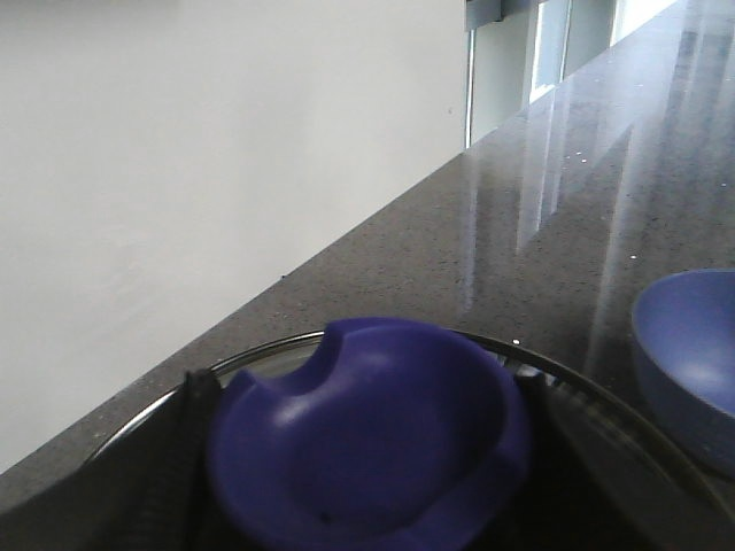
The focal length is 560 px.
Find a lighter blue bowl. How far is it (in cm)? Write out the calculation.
Pixel: (685, 312)
Opposite edges: (683, 272), (683, 445)
Size in pixels = 445 - 272 = 173 px
Actual size ~ 10.7 cm
Distance = focal length * actual size / size in pixels = 560 * 10.7 / 173 = 34.6 cm
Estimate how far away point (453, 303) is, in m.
0.471
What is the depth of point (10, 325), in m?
0.318
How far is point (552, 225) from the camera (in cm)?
57.7
